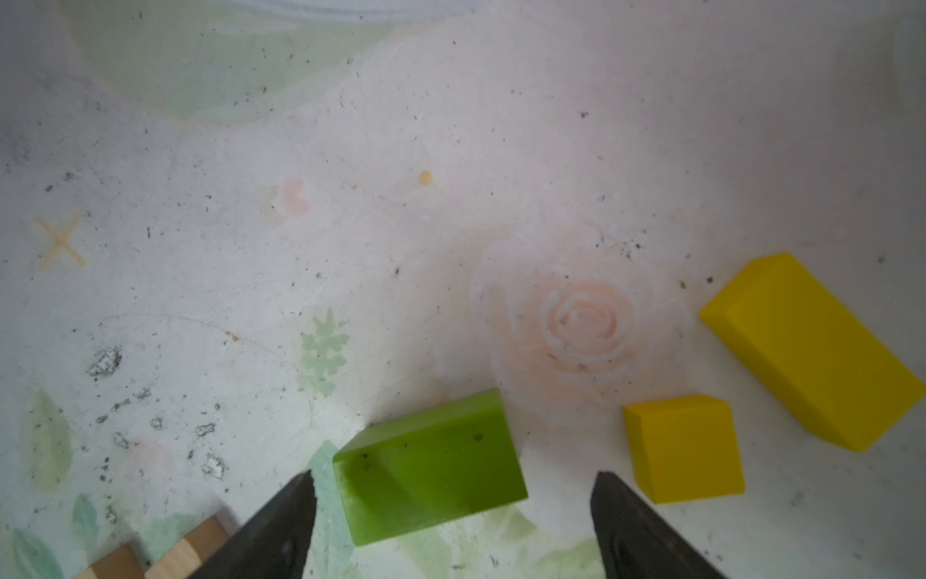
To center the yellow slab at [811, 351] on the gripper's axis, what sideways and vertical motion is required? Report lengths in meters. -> right: 0.121 m; up: 0.027 m
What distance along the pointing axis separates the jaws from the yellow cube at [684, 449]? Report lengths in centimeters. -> 1.7 cm
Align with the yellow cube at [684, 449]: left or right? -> right
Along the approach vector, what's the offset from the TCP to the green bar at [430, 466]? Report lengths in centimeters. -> 1.2 cm
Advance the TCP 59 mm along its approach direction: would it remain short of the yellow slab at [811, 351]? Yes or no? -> no
